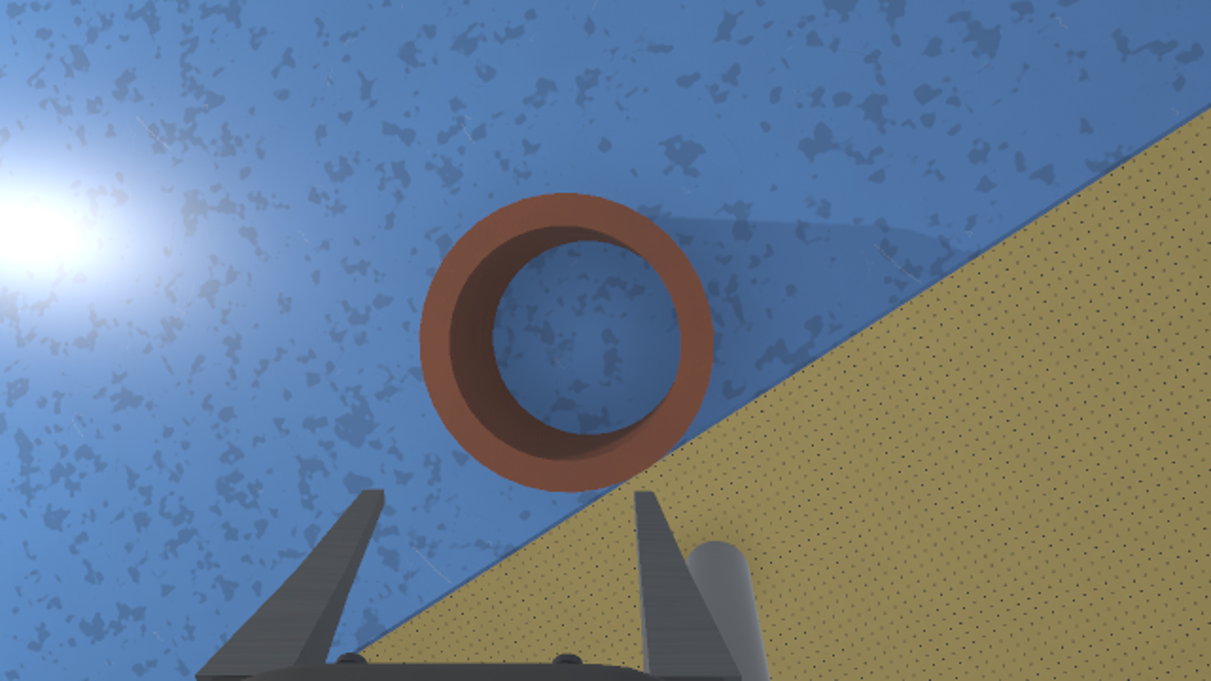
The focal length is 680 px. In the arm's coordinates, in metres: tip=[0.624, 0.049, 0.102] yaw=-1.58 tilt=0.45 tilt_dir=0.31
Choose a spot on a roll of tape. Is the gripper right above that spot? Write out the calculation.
Roll of tape: pixel (479, 379)
Going straight down, the gripper lands at: (580, 427)
Offset right in the picture ≈ -0.033 m
Offset up in the picture ≈ 0.021 m
Picture right, in the arm's axes = (cos(yaw), sin(yaw)) = (cos(-1.58), sin(-1.58)) = (-0.009, -1.000)
Picture up, in the arm's axes = (-sin(yaw), cos(yaw)) = (1.000, -0.009)
Move = offset right × picture right + offset up × picture up = -0.033 × (-0.009, -1.000) + 0.021 × (1.000, -0.009) = (0.021, 0.033) m
Target = tip + move = (0.624, 0.049) + (0.021, 0.033) = (0.645, 0.082) m
Distance to move = √(0.021² + 0.033²) = 0.039 m
Lined up (within 0.02 m)? 0.039 ≥ 0.02, so no
